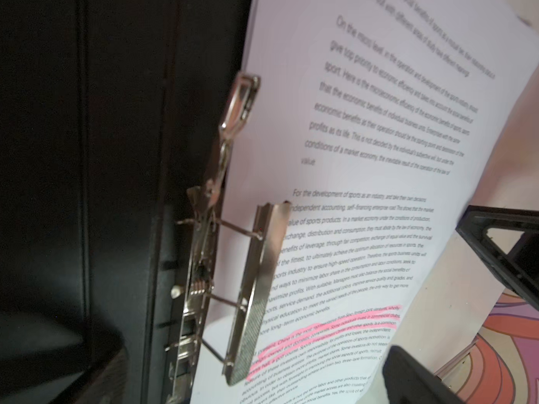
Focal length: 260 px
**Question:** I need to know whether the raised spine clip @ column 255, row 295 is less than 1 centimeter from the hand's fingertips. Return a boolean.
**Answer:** False

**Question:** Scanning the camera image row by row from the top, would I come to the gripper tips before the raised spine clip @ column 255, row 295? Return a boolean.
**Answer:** False

